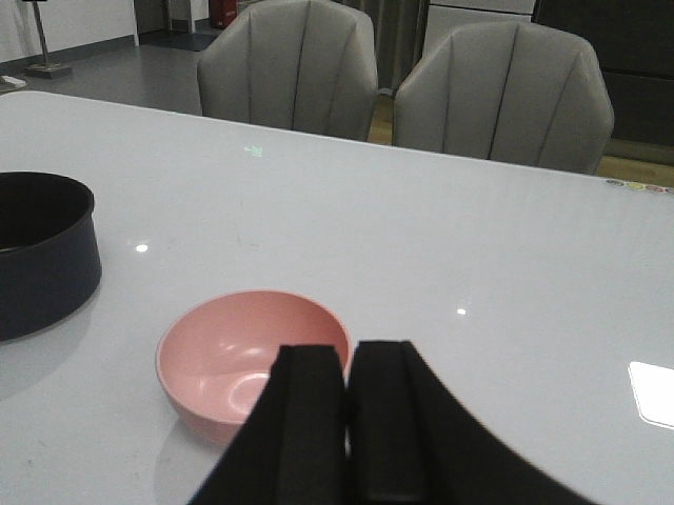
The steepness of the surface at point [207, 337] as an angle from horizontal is 62 deg.
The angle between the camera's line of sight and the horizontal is 32 deg.
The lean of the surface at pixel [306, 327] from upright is 21 deg.
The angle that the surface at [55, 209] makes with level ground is 88 deg.
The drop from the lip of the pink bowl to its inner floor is 48 millimetres.
